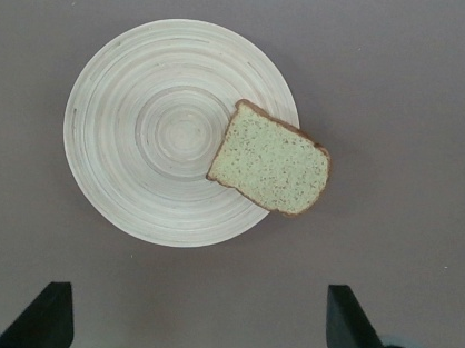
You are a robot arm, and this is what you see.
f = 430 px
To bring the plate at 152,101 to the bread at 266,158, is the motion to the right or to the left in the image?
Right.

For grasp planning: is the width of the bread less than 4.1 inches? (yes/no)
No.

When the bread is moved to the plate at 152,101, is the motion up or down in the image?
Up.

